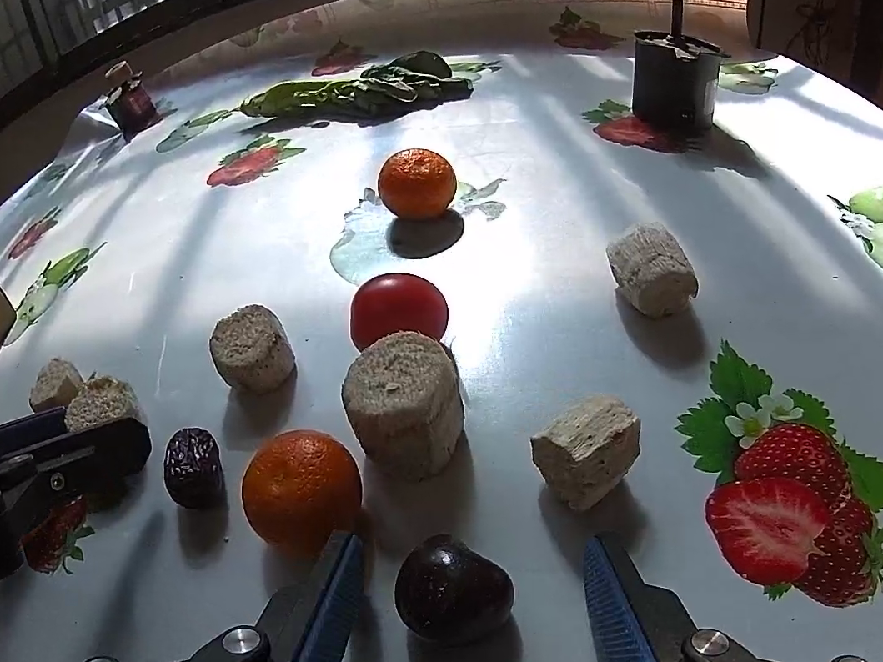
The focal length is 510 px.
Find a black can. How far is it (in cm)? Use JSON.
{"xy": [674, 82], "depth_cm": 25.1}
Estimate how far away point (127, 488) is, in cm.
15.0
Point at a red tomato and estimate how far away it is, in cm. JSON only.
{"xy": [399, 309], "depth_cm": 15.4}
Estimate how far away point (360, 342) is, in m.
0.160
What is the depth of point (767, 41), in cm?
86.8
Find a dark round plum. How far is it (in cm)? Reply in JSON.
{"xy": [454, 587], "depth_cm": 10.5}
